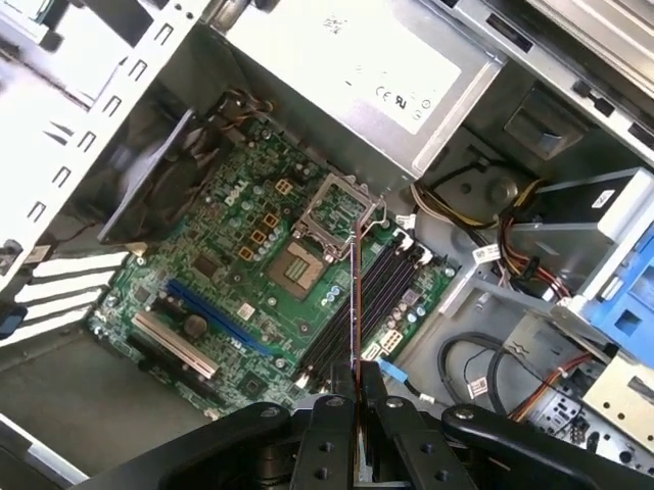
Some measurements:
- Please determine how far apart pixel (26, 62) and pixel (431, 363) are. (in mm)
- Pixel (26, 62) and pixel (431, 363) sit about 462 mm from each other.
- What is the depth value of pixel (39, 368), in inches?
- The camera sees pixel (39, 368) at a depth of 11.6 in.
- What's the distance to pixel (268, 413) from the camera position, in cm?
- In this image, the depth of pixel (268, 413) is roughly 10.7 cm.
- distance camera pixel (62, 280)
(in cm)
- From the viewpoint of this photo, pixel (62, 280) is 28.4 cm away.
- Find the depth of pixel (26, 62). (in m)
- Looking through the camera, pixel (26, 62) is about 0.360 m away.
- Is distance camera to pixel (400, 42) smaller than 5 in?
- No.
